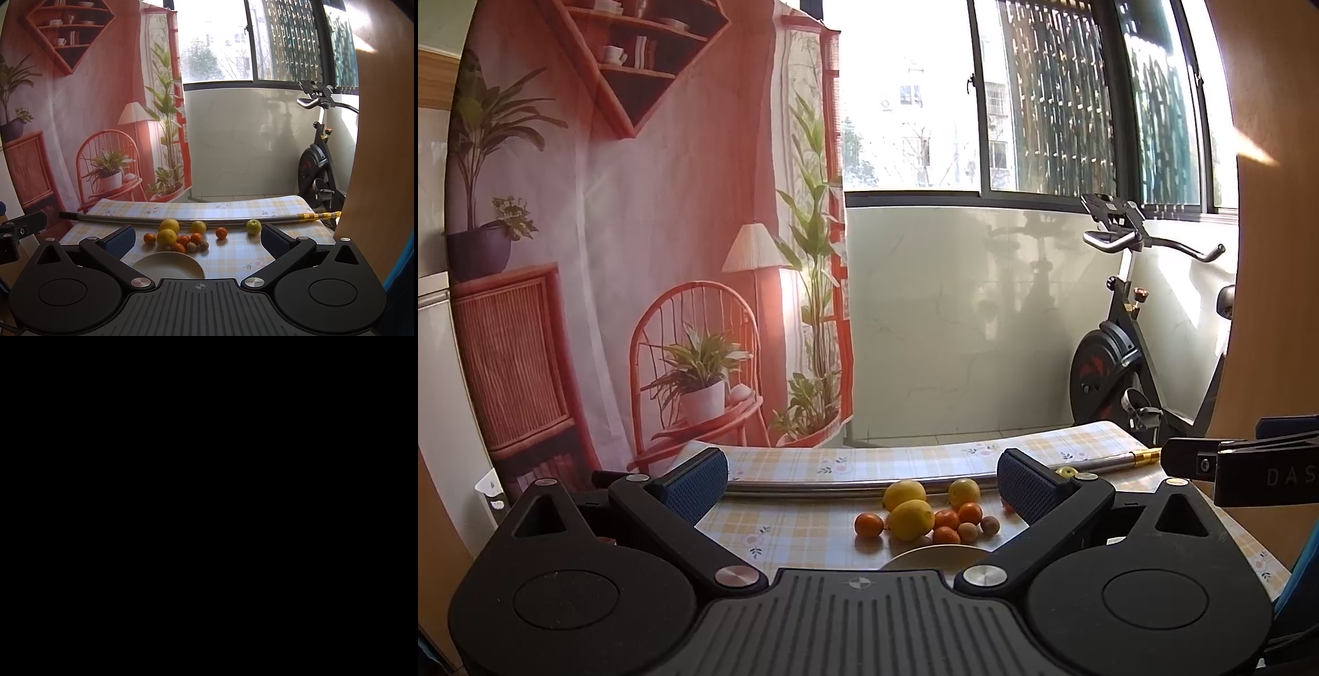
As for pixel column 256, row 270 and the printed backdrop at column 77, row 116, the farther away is the printed backdrop at column 77, row 116.
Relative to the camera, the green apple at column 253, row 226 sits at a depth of 549mm.
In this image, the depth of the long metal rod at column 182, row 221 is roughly 628mm.
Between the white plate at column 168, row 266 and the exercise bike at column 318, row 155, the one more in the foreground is the white plate.
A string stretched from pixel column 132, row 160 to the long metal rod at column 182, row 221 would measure 637mm.
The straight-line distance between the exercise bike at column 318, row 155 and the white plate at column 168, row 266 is 1186mm.
